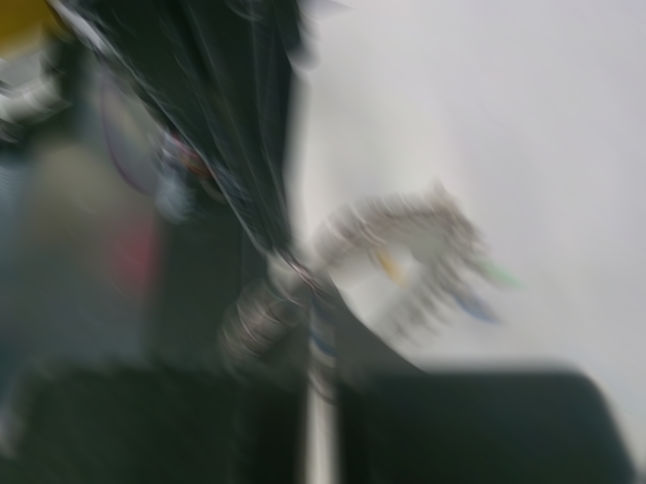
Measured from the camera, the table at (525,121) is 44.4 centimeters away.
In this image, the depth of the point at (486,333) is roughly 36.6 centimeters.
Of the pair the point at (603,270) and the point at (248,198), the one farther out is the point at (603,270).
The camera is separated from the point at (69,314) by 51.5 centimeters.
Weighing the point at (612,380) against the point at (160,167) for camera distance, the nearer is the point at (612,380).
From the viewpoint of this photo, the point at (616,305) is 34.6 centimeters away.
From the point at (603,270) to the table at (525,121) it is 18.7 centimeters.
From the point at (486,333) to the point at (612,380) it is 10.3 centimeters.
